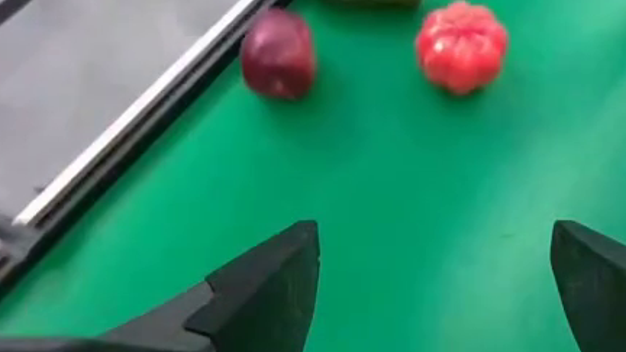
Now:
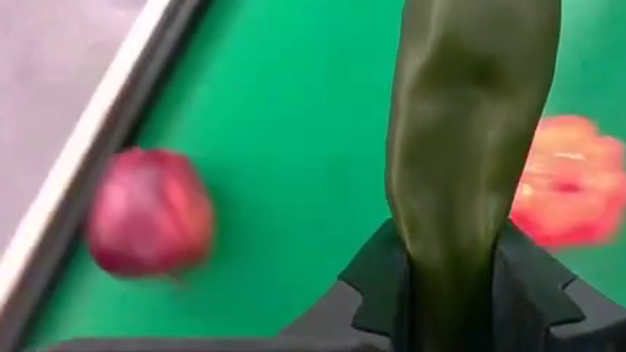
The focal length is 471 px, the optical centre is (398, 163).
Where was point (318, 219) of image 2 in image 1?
[382, 87]
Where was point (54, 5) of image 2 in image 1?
[137, 26]
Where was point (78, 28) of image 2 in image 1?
[152, 47]
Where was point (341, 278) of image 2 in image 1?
on the gripper
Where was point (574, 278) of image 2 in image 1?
on the gripper
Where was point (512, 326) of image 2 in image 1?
on the gripper
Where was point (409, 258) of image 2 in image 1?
on the gripper
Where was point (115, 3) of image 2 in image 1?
[188, 34]
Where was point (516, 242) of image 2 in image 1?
on the gripper
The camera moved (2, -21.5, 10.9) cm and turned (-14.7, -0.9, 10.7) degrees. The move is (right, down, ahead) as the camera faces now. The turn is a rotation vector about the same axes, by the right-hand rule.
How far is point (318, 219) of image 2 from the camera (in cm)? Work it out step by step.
In image 1: (382, 87)
Lens distortion: small
Without the rotation = (382, 87) rotated by (14.7, 0.9, -10.7) degrees = (362, -40)
Parallax in y = -40 - 219 = -259 px
Pixels from centre = -40 - 163 = -203 px
Depth = (focal length * move down - pixels from centre * move ahead) / parallax = (471 * (-21.5) - (-203) * 10.9) / (-259) = (-10126.5 - (-2212.7)) / (-259) = -7913.8 / (-259) = 30.6 cm
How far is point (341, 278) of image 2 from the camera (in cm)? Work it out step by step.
In image 1: it moves with the camera, so can't triangulate
Depth ≈ 7.5 cm
